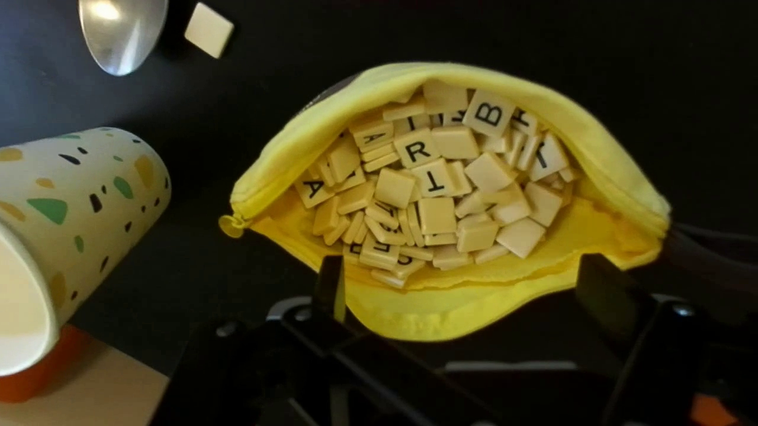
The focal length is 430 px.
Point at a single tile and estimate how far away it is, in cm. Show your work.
Location: (209, 31)
Edges: (189, 19), (227, 42)
Apparent size = sqrt((227 - 189)^2 + (42 - 19)^2) = 44 px
True size: about 2.1 cm
Depth = focal length * true size / apparent size = 430 * 2.1 / 44 = 20.5 cm
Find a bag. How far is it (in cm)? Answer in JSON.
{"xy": [450, 319], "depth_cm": 20.8}
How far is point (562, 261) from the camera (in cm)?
19.7
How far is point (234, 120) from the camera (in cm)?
23.5
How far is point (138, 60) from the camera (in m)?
0.203
